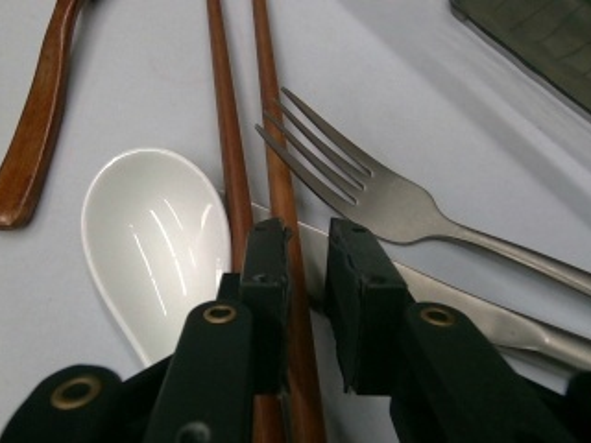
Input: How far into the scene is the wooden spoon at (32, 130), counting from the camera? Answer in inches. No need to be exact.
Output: In this image, the depth of the wooden spoon at (32, 130) is roughly 6 inches.
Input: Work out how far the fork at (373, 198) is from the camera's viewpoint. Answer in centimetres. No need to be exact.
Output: The camera is separated from the fork at (373, 198) by 13 centimetres.
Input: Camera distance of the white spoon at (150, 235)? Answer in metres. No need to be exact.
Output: The range from the camera to the white spoon at (150, 235) is 0.11 metres.
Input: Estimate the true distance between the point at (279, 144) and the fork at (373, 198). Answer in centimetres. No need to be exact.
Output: Measured point to point, the point at (279, 144) and the fork at (373, 198) are 4 centimetres apart.
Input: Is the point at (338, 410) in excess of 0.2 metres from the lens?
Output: no
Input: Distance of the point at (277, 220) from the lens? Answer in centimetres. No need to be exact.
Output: The point at (277, 220) is at a depth of 9 centimetres.
